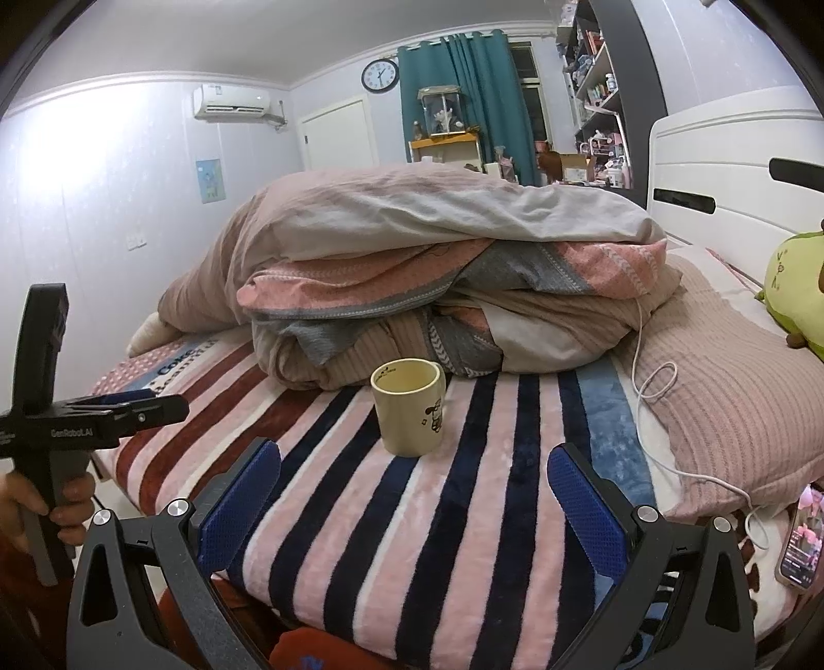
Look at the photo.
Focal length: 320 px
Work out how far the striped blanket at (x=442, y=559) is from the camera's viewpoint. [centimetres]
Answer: 23.8 cm
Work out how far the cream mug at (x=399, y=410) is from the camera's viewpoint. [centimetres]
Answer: 34.5 cm
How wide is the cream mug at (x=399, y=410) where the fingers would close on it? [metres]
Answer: 0.079 m
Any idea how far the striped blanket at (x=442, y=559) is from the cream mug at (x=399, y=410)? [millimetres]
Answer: 166 mm
